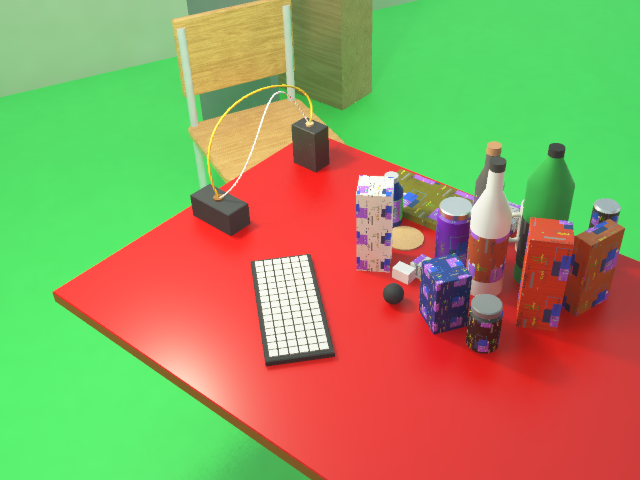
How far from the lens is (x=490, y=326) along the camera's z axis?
1446 millimetres

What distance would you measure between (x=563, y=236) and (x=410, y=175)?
1.914ft

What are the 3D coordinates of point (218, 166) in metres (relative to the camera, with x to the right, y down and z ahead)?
(-0.332, -0.240, 2.627)

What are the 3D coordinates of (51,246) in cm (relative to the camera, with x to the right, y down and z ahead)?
(-102.6, 2.5, 307.3)

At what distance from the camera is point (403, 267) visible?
166.0 centimetres

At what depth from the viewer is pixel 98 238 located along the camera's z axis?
3.104 meters

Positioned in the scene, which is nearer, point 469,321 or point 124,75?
point 469,321

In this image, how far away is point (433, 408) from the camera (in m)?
1.397

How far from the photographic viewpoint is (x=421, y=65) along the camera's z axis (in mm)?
4205

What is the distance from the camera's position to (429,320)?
5.065 feet

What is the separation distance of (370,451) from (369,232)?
1.556ft

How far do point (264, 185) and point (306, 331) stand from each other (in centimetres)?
54.2

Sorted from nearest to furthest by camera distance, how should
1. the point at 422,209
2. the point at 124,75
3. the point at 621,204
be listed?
the point at 422,209
the point at 621,204
the point at 124,75

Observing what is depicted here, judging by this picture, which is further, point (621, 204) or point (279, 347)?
point (621, 204)

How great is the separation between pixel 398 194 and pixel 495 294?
1.023 ft

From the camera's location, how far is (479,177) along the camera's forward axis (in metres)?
1.686

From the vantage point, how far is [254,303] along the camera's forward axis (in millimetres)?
1627

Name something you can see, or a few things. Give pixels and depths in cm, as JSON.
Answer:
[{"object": "coaster", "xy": [406, 238], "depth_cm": 177.4}]
